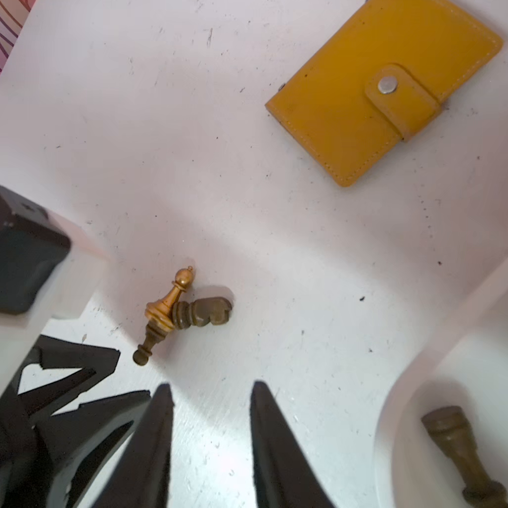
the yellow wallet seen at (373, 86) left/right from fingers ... 9.2 centimetres to the right.
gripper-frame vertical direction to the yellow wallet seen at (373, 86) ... Up.
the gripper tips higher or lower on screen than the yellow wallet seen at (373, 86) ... Lower.
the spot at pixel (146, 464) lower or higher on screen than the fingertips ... Lower.
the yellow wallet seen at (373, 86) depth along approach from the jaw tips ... 14.3 centimetres.
